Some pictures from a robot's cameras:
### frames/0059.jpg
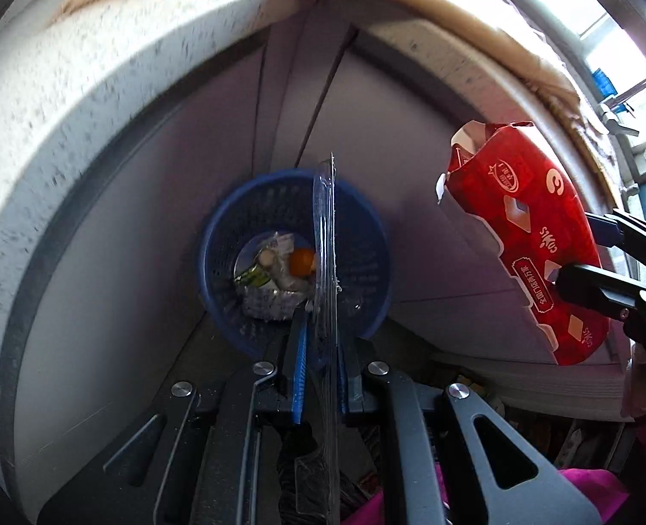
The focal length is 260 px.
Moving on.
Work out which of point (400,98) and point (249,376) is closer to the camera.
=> Point (249,376)
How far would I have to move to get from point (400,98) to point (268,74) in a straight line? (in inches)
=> 4.7 in
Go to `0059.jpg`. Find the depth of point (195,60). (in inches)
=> 3.4 in
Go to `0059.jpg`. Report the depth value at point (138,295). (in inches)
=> 8.4 in
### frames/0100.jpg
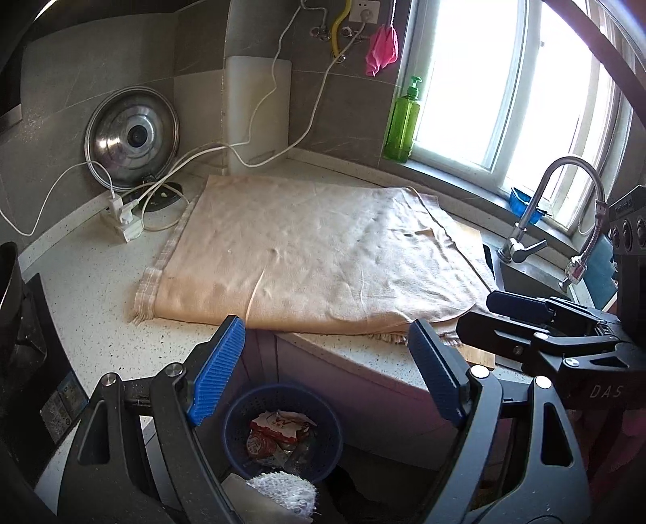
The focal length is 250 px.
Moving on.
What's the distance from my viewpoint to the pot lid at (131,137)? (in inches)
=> 17.4 in
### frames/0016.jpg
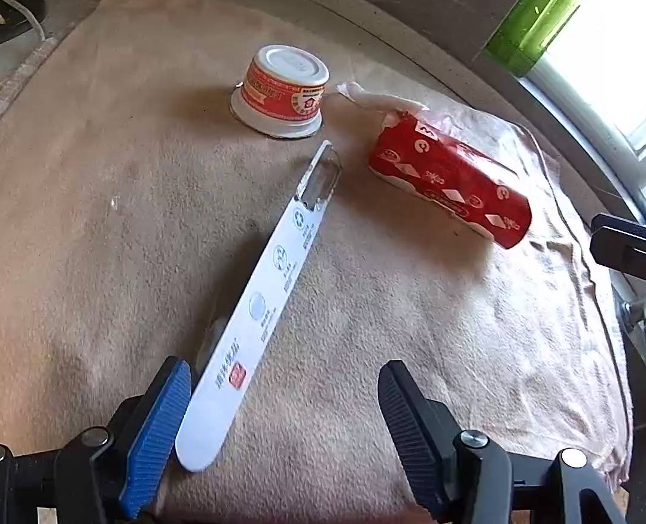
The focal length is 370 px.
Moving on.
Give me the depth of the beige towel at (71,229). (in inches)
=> 6.0 in
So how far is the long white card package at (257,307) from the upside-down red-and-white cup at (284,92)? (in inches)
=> 5.9 in
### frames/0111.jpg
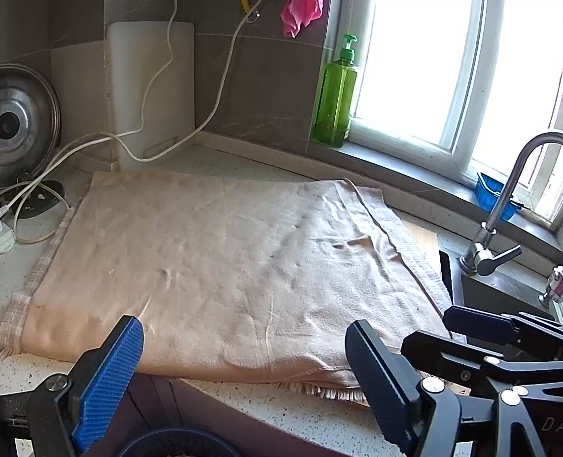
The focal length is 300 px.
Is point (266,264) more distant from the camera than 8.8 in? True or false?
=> True
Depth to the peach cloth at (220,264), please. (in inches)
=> 16.9 in
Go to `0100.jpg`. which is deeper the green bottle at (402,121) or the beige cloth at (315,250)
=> The green bottle
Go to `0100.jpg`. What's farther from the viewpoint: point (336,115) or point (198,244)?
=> Point (336,115)
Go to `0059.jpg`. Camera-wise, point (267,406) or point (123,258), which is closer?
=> Point (267,406)
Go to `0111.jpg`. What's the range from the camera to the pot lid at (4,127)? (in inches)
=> 16.3 in
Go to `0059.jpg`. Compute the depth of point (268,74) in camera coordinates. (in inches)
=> 7.5 in
